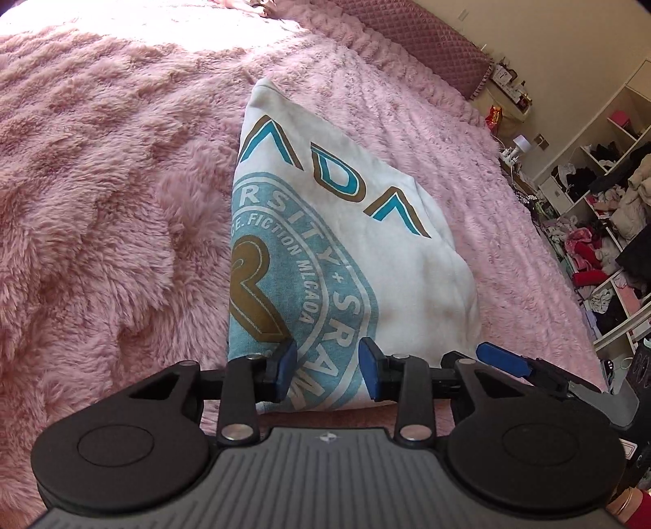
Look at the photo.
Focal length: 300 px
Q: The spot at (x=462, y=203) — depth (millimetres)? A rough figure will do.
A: approximately 533 mm
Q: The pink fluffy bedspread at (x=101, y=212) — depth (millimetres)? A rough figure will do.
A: approximately 162 mm
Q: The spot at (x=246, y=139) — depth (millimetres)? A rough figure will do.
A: approximately 257 mm
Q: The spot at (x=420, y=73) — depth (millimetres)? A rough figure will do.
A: approximately 1459 mm
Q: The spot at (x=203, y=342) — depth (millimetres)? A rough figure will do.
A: approximately 159 mm
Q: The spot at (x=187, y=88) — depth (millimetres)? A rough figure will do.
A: approximately 293 mm
